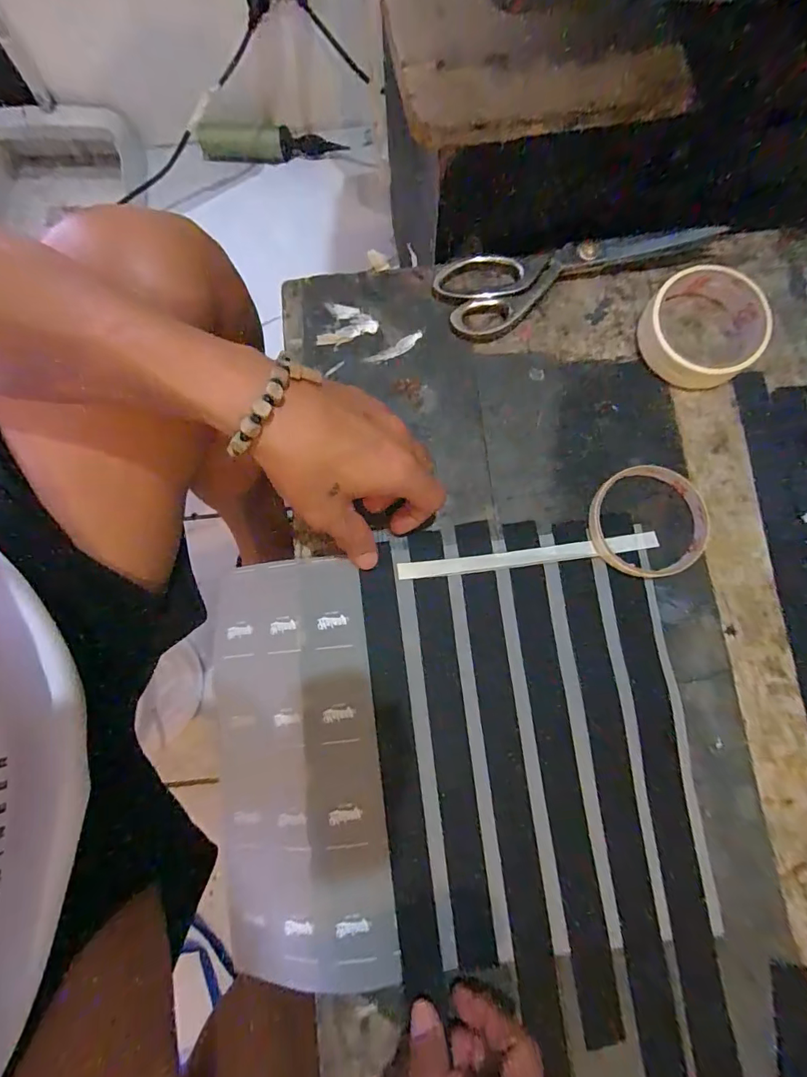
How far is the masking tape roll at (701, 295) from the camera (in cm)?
34.8
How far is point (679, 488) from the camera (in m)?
0.33
